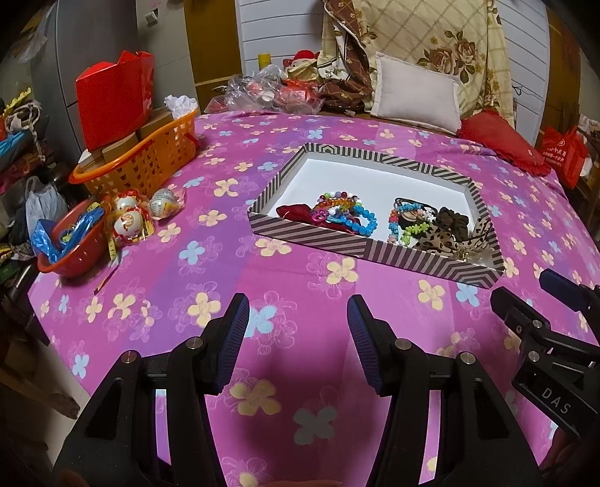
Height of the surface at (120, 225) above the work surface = 3.8 cm.
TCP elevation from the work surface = 8.8 cm.
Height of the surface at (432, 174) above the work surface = 2.1 cm.
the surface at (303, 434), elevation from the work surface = 0.0 cm.
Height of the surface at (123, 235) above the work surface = 2.5 cm.
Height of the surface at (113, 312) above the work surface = 0.0 cm.
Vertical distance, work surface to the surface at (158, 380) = 13.2 cm.
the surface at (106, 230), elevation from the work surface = 4.1 cm.
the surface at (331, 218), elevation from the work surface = 2.2 cm.
